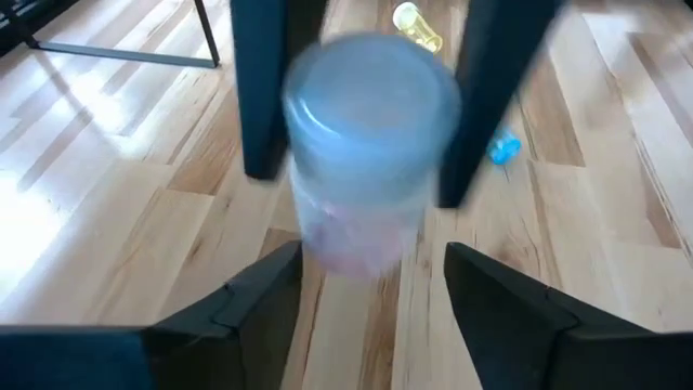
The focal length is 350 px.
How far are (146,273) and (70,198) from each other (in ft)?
0.303

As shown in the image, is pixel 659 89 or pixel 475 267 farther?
pixel 659 89

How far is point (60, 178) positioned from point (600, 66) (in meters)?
0.486

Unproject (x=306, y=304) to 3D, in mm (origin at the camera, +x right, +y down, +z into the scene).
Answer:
(-24, 62, 202)

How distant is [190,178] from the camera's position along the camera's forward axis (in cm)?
25.7

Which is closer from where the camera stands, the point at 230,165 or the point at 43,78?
the point at 230,165

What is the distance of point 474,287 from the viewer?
87 millimetres

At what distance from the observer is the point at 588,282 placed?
0.689ft

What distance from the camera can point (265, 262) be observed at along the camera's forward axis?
8.7 centimetres

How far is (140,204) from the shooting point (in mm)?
243

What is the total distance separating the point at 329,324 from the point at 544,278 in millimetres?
132

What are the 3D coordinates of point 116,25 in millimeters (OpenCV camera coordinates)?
(-261, -194, 390)

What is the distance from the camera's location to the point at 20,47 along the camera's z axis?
0.361 m

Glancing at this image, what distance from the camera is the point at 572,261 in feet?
0.716

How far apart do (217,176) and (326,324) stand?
0.449 feet

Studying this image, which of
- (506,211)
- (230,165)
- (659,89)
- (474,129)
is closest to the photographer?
(474,129)

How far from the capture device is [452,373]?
0.180m

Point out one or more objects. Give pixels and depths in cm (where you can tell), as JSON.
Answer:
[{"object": "pale bottle", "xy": [371, 152], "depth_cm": 7.1}, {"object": "yellow bottle", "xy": [417, 27], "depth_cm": 35.9}, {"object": "blue bottle", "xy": [504, 147]}, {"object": "plank worktop", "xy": [130, 228], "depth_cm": 23.2}]
